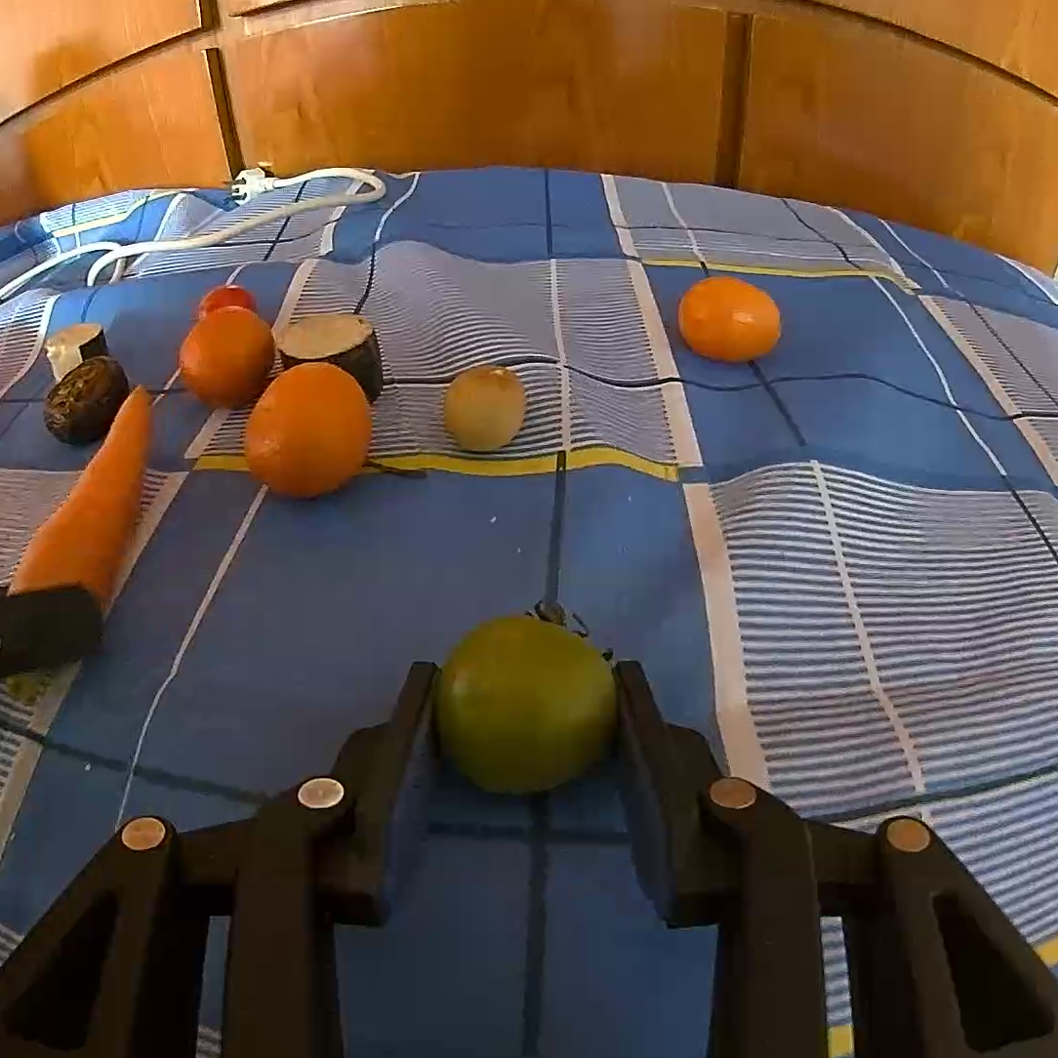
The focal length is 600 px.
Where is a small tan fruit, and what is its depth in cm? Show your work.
Position in the image: (485, 399)
Edges: (485, 366), (485, 452)
Apparent size = 452 - 366 = 86 px
Real size: about 2.6 cm
Depth = focal length * real size / apparent size = 600 * 2.6 / 86 = 18.1 cm
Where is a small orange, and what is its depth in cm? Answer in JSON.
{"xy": [729, 320], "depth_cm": 20.2}
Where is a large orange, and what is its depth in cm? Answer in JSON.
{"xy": [305, 439], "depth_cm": 15.5}
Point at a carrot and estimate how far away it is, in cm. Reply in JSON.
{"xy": [84, 540], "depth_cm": 13.3}
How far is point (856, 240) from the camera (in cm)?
31.0
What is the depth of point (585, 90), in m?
0.350
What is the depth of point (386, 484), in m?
0.173
